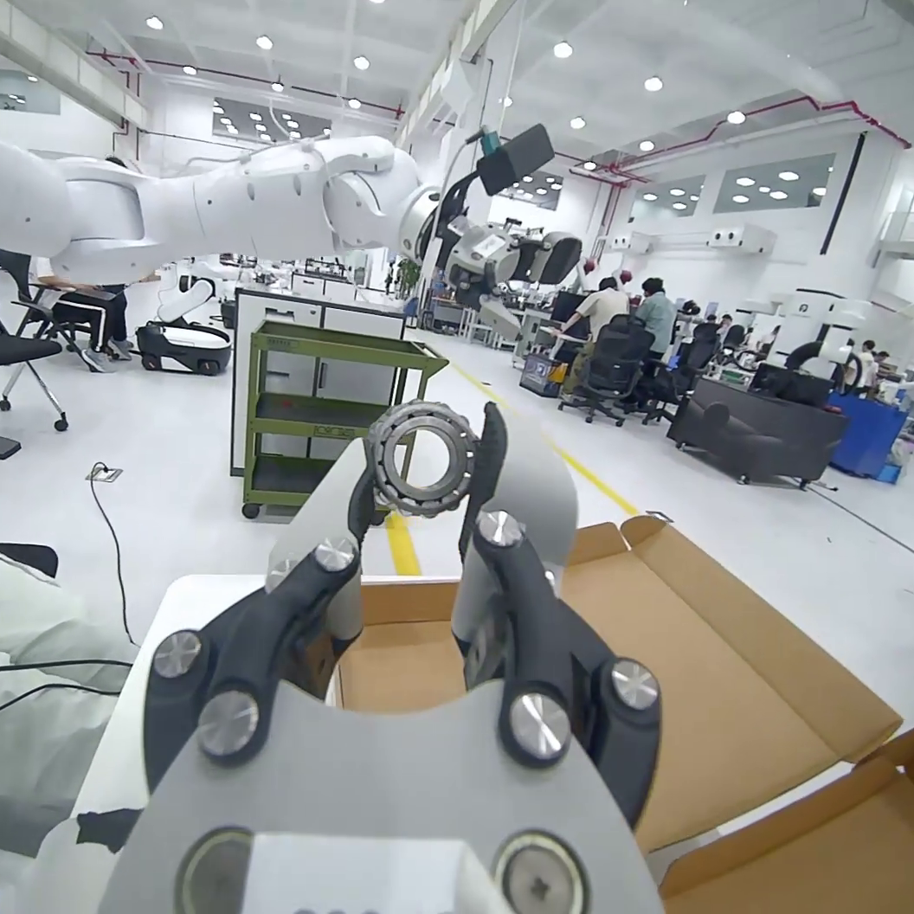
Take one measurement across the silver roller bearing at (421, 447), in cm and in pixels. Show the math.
Physical size ≈ 3.4 cm
Opposite edges: (414, 514), (426, 402)
Size in pixels = √((426 − 414)² + (514 − 402)²) = 113 px
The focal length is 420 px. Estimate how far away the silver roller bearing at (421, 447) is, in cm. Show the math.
Distance from the camera = focal length × physical size / size in pixels = 420 × 3.4 / 113 = 12.6 cm
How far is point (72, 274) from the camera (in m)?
0.420
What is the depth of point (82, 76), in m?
4.800
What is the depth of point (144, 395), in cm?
263.3
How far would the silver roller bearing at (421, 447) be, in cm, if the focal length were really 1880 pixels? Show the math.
Distance from the camera = focal length × physical size / size in pixels = 1880 × 3.4 / 113 = 56.6 cm
